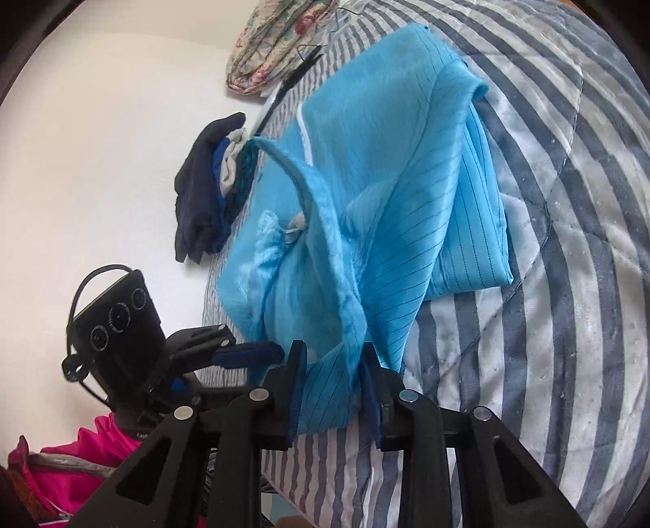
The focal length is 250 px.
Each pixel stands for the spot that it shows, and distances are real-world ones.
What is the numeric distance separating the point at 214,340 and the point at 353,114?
212 mm

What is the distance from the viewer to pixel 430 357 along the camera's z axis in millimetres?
109

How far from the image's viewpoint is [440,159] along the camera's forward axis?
86mm

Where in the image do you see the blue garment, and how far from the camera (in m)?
(406,183), 0.102 m

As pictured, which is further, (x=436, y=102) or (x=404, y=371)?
(x=404, y=371)

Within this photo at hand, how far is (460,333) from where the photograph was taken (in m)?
0.098

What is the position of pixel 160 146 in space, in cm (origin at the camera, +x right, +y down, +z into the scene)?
(-69.9, -57.2, 77.6)

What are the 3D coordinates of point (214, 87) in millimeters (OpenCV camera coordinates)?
(-606, -1052, 957)

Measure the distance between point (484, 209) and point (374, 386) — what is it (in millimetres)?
80

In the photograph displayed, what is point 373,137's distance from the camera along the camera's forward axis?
0.439ft

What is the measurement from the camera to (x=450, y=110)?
7.6cm

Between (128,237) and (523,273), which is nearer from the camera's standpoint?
(523,273)

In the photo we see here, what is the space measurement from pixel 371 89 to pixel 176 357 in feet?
0.860

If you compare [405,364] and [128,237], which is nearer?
[405,364]

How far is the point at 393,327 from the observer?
4.54 inches

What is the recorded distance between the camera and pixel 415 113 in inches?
3.87

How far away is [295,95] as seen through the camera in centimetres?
47.4

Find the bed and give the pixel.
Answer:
(568, 284)

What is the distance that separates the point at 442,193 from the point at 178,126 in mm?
1228
